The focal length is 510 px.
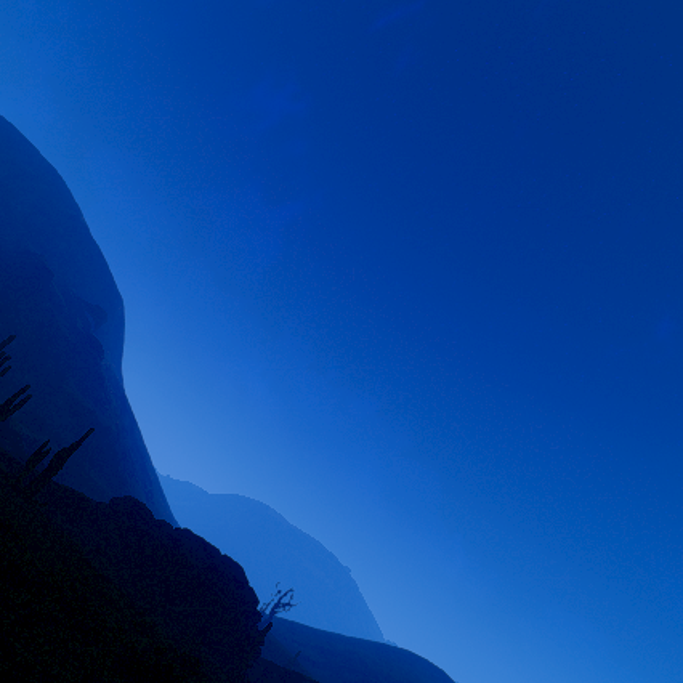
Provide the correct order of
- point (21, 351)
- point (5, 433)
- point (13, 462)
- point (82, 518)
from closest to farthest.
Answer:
point (13, 462), point (82, 518), point (5, 433), point (21, 351)

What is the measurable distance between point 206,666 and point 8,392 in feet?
157

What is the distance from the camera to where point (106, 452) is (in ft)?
213

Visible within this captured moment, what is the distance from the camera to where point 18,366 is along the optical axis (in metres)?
58.6

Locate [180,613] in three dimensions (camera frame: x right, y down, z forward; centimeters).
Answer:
(-917, 1528, 2849)

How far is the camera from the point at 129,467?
243ft

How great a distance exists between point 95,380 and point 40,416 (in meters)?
16.9

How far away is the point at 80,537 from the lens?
25.5 m

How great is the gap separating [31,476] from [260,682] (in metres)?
22.8

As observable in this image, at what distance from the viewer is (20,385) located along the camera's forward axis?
57.2 meters

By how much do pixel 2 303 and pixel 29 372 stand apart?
10.7 m

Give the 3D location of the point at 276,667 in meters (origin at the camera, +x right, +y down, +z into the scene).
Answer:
(-5.35, 25.85, 41.22)

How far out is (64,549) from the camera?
55.7 ft

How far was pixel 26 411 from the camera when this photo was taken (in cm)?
5565

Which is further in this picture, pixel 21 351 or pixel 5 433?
pixel 21 351

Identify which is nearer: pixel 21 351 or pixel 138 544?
pixel 138 544

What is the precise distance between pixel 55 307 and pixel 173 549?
57.9m

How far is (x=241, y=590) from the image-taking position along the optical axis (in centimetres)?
3310

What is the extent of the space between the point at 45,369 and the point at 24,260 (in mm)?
22082

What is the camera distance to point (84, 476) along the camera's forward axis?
57.1 meters

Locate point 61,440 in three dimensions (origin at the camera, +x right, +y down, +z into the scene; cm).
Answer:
(-3309, 1164, 5738)

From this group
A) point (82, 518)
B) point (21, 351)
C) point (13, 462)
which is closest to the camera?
point (13, 462)
